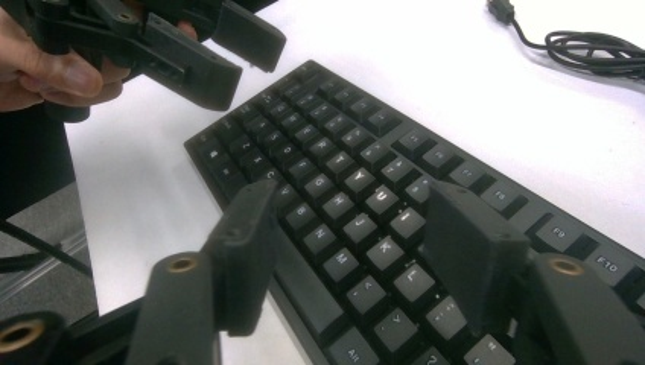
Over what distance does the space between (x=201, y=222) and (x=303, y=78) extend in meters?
0.136

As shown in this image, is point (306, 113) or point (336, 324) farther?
point (306, 113)

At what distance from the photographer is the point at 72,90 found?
158 mm

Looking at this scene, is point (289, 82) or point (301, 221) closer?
point (301, 221)

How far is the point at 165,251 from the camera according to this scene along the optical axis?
0.707 feet

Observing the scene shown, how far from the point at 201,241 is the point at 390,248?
0.125m

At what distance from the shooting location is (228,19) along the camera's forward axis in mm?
189

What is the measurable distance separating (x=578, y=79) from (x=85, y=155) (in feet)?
1.334

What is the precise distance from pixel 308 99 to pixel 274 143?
4.5 cm

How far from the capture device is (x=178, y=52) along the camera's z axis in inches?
5.30

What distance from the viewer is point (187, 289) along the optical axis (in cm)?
6.0

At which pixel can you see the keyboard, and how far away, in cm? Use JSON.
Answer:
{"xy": [343, 169], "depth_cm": 19.3}

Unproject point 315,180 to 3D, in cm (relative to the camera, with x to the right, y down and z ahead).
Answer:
(-0.4, -0.1, 19.3)

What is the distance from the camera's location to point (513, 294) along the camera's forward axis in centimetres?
6.8

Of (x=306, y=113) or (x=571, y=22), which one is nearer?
(x=306, y=113)

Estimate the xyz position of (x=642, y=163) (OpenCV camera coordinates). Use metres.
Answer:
(0.169, -0.010, 0.173)

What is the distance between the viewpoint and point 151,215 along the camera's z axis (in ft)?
0.786

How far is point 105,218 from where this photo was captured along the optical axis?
0.818 feet
